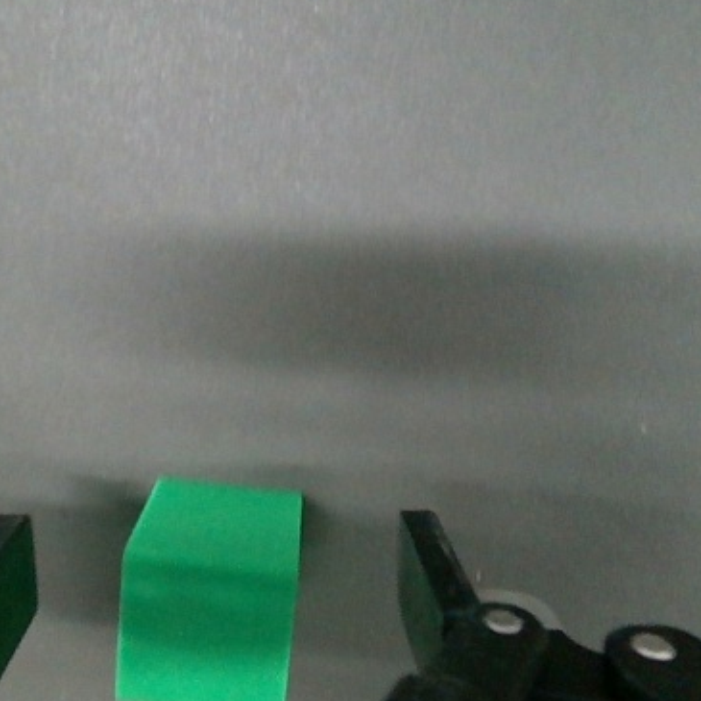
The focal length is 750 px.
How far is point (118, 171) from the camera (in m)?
0.164
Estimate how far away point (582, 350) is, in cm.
16.3
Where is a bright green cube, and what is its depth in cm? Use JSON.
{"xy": [210, 559], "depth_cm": 14.4}
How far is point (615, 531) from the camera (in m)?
0.170
